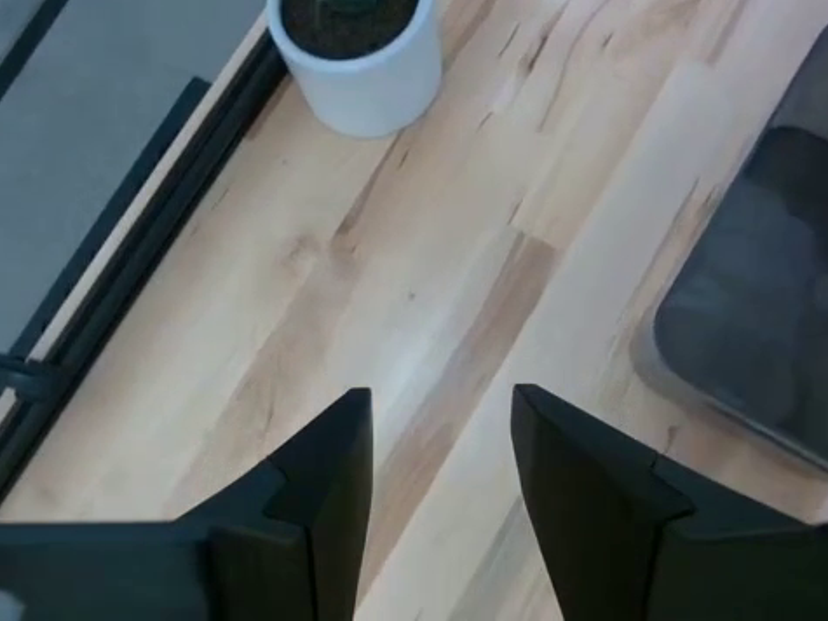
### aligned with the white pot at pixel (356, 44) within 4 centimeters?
Nope

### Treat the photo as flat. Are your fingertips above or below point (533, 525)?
Above

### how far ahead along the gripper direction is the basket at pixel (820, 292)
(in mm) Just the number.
199

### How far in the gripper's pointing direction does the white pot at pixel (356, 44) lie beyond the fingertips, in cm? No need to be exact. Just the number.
25

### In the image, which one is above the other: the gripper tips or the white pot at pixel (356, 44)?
The white pot at pixel (356, 44)

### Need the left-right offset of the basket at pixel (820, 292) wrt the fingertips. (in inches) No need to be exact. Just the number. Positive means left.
-9

